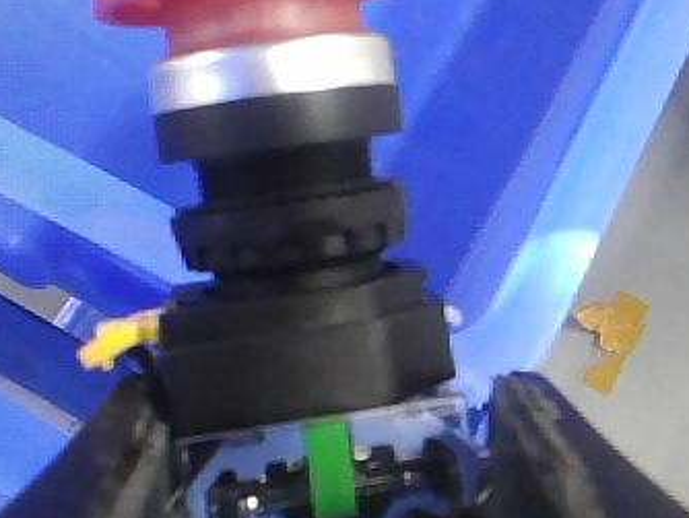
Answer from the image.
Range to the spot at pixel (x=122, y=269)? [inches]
Around 8.9 in.
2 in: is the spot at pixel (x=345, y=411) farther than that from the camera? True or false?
true
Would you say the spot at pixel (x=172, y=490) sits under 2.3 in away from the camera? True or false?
false
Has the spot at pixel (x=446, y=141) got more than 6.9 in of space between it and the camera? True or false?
true
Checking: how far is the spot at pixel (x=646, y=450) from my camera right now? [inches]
About 48.8 in from the camera.
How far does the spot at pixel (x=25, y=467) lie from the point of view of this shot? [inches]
Its depth is about 8.5 in.
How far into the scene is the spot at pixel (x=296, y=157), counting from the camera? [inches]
I'd estimate 4.5 in.
